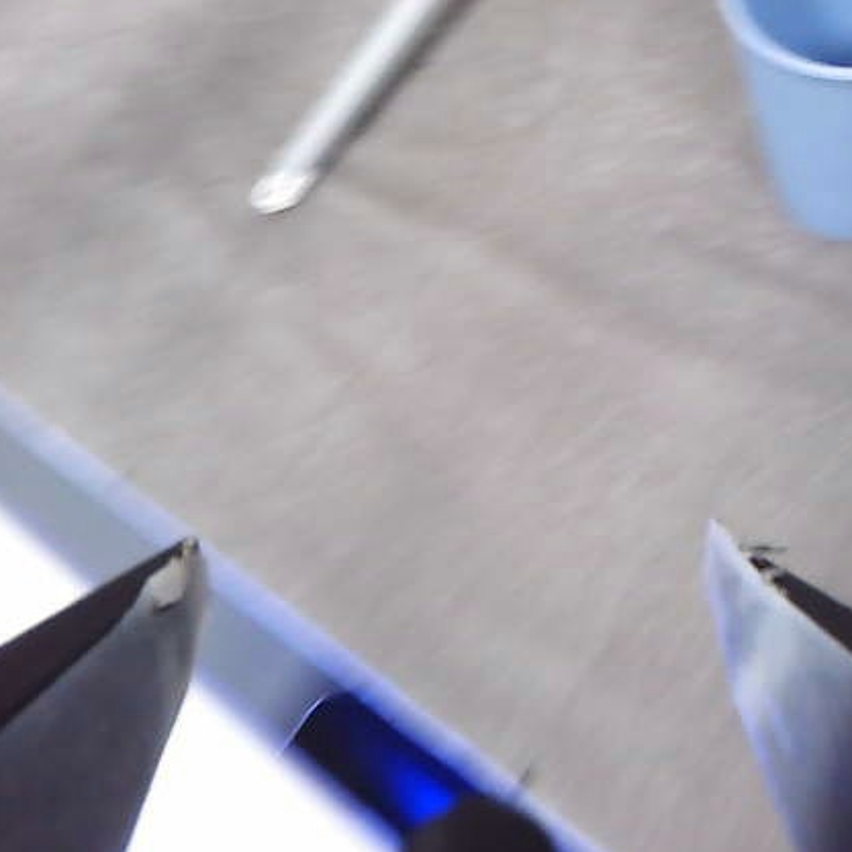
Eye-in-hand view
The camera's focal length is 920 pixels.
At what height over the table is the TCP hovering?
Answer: 0.205 m
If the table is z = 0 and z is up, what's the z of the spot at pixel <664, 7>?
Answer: 0.000 m
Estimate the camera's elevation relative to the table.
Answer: 0.332 m
